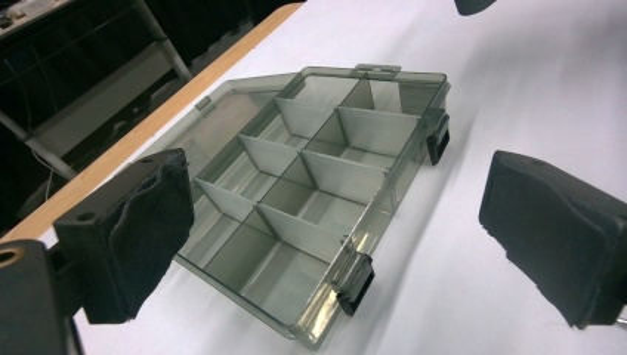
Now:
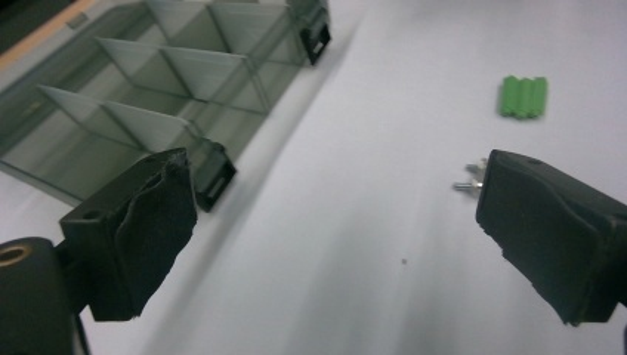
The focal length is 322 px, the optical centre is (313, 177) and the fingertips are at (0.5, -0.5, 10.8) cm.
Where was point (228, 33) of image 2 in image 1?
[349, 129]
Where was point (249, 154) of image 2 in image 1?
[381, 255]
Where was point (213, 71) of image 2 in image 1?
[349, 175]
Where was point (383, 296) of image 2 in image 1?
out of view
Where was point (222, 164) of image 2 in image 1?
[368, 274]
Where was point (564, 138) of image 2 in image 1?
out of view
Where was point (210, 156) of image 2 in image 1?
[361, 267]
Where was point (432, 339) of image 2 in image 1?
out of view
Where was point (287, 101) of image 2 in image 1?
[412, 200]
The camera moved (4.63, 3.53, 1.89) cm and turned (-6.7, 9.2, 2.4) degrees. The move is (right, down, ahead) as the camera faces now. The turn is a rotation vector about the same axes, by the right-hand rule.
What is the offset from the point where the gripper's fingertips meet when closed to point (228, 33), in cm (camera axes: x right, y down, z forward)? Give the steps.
In image 1: (349, 129)
Lens distortion: small
With the camera's turn undone = (349, 129) rotated by (6.7, -9.2, -2.4) degrees = (294, 89)
Parallax in x = 294 - 228 = 66 px
Pixels from centre = 294 - 313 = -19 px
Depth = (focal length · move right - pixels from centre · move ahead) / parallax = (322 · 4.63 - (-19) · 1.89) / 66 = (1490.86 - (-35.91)) / 66 = 1526.77 / 66 = 23.1 cm
Right of the camera = (x - centre x) · depth / focal length = (228 - 313) · 23.1 / 322 = -6.1 cm
Down from the camera = (y - centre y) · depth / focal length = (33 - 177) · 23.1 / 322 = -10.3 cm
Offset = (right, down, depth) - fingertips = (-6.1, -10.3, 23.1) - (0.5, -0.5, 10.8) = (-6.6, -9.8, 12.3) cm
Would the fingertips close on that exact spot? no
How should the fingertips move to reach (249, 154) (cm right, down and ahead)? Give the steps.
In image 1: (381, 255)
Lens distortion: small
With the camera's turn undone = (381, 255) rotated by (6.7, -9.2, -2.4) degrees = (330, 213)
Parallax in x = 330 - 249 = 81 px
Pixels from centre = 330 - 313 = 17 px
Depth = (focal length · move right - pixels from centre · move ahead) / parallax = (322 · 4.63 - 17 · 1.89) / 81 = (1490.86 - 32.13) / 81 = 1458.73 / 81 = 18.0 cm
Right of the camera = (x - centre x) · depth / focal length = (249 - 313) · 18.0 / 322 = -3.6 cm
Down from the camera = (y - centre y) · depth / focal length = (154 - 177) · 18.0 / 322 = -1.3 cm
Offset = (right, down, depth) - fingertips = (-3.6, -1.3, 18.0) - (0.5, -0.5, 10.8) = (-4.1, -0.8, 7.2) cm
Would the fingertips close on that exact spot? no
